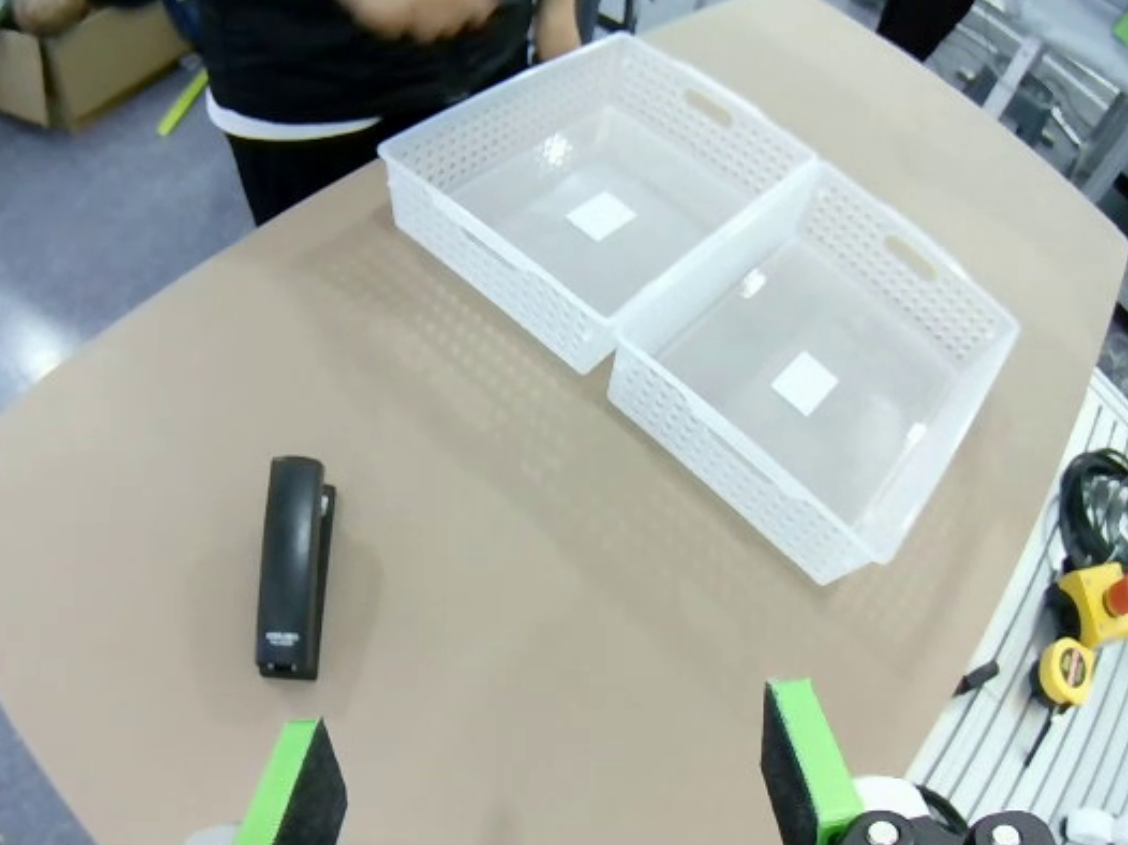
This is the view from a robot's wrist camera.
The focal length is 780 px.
Measured point to point, the stapler seen at column 294, row 567 and the yellow stop button seen at column 1099, row 605 are 71.6 cm apart.
The stapler has a width of 3.7 cm.
End to end, the stapler spans about 11.9 cm.
In this image, the depth of the baskets is roughly 61.1 cm.
The camera sees the stapler at a depth of 39.8 cm.
